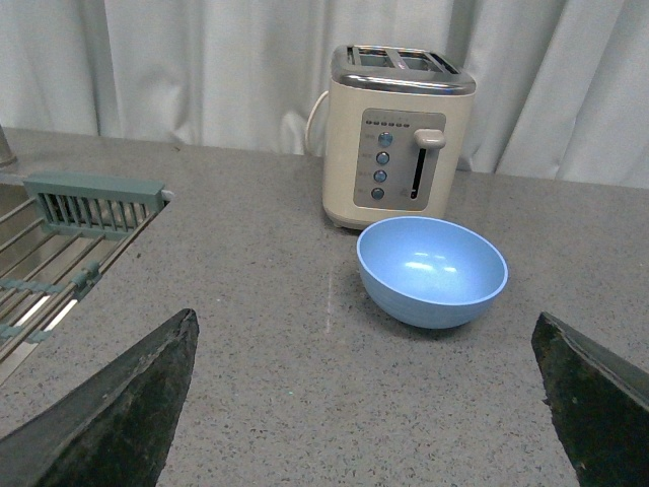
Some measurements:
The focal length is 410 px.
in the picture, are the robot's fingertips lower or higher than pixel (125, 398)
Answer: Higher.
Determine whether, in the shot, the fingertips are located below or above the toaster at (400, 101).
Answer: Below.
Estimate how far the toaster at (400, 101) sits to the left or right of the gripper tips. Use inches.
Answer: Right: 2.6 in.
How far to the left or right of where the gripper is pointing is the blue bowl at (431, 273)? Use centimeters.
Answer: Right: 10.2 cm.
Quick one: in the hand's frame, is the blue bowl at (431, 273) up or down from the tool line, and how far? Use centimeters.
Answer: Down: 16.6 cm.
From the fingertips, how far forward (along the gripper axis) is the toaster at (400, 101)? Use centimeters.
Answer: Around 33.7 cm.
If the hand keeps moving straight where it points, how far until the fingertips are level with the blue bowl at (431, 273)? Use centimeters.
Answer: Around 27.4 cm.
